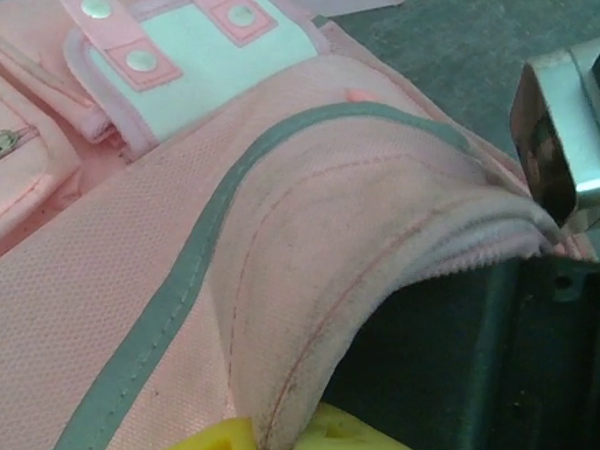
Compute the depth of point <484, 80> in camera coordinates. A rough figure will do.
19in

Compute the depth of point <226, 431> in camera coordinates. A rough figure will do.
3in

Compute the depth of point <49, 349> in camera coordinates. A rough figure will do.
6in

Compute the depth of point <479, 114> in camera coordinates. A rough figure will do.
18in

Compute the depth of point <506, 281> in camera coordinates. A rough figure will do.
4in

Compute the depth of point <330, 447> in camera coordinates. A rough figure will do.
3in

